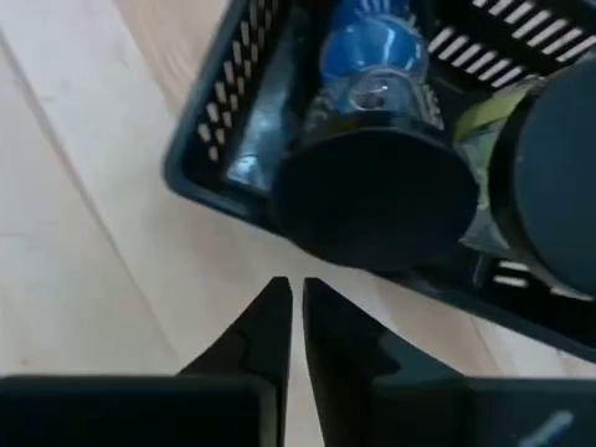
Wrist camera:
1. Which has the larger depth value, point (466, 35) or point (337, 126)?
I think point (466, 35).
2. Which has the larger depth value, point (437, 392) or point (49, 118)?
I think point (49, 118).
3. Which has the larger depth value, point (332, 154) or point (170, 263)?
I think point (170, 263).
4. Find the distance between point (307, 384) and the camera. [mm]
Approximately 171 mm.
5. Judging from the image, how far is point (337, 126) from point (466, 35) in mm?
Just about 111 mm.
